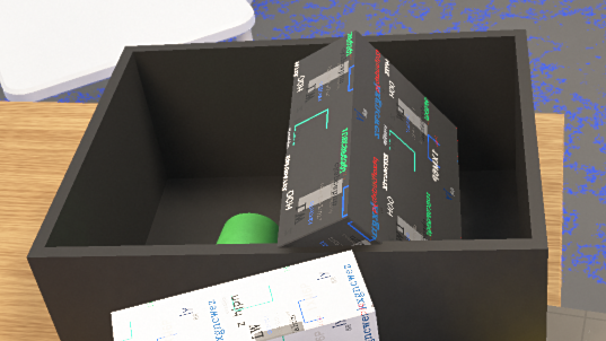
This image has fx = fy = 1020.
Prompt: Between the box seen at 366,155 and the surface at 492,141, how far is it? A rough figure will do. Spell it out.
Response: eleven inches

Prompt: Between the surface at 265,182 and the surface at 426,99, how far is it? A rough figure will do. Spell it out.
Response: ten inches

Prompt: Between the surface at 528,193 and the surface at 266,28, how far is it? A rough figure will do. Spell it out.
Response: seventy-four inches

Prompt: Between the surface at 264,175 and the surface at 525,280, how far is it? A rough figure will do. Spell it out.
Response: sixteen inches

Prompt: Depth to the box seen at 366,155, please. A rough figure will do. Spell it out.
Response: thirty-one inches

Prompt: Which is nearer to us in this shot, the surface at 528,193 or the surface at 266,28?
Response: the surface at 528,193

Prompt: How far does the camera sit from the surface at 265,182? A rough figure will do. Spell it out.
Response: forty-three inches

Prompt: Compute the depth of the surface at 264,175 in camera coordinates. A rough figure will do. Spell it out.
Response: forty-four inches

